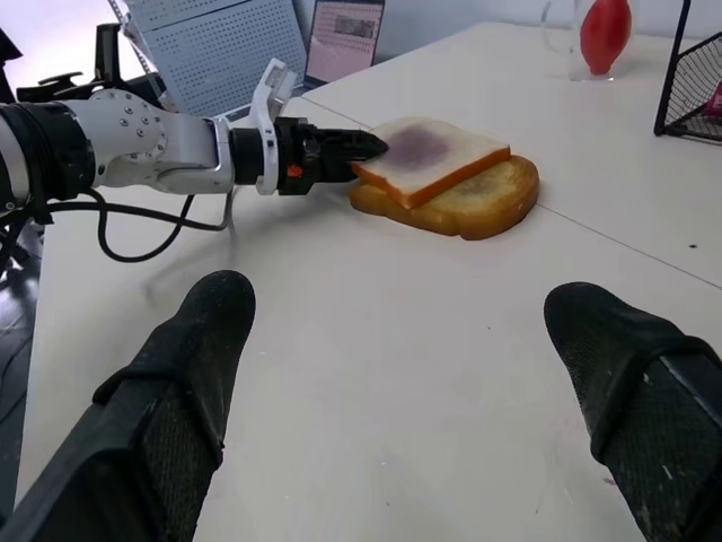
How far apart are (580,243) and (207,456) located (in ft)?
1.00

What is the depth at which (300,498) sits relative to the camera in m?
0.21

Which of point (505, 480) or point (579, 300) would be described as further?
point (505, 480)

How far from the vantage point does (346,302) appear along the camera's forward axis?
1.026 ft

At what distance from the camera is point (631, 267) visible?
0.936 ft

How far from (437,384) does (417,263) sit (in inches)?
4.52

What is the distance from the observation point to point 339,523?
196mm

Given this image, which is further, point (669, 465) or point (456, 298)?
point (456, 298)

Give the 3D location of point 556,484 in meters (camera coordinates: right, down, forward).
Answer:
(0.088, 0.094, 0.193)

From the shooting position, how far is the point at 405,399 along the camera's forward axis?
236 mm

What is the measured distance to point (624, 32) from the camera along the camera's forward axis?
0.49 m

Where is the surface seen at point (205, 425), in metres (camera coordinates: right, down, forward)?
(-0.025, 0.026, 0.073)

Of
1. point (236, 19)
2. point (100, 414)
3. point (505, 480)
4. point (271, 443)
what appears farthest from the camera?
point (236, 19)

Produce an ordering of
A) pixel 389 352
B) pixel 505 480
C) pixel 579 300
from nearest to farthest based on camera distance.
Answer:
pixel 579 300 < pixel 505 480 < pixel 389 352

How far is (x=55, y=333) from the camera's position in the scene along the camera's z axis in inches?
14.03

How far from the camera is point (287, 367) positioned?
10.63 inches

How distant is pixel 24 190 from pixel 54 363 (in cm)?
13.2

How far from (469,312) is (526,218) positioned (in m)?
0.12

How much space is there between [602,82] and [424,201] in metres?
0.32

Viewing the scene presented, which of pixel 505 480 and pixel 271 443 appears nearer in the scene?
pixel 505 480

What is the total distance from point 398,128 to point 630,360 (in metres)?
0.42

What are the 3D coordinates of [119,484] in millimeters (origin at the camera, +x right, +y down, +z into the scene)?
(-31, 28, 57)

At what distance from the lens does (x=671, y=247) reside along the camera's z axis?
29.2 cm
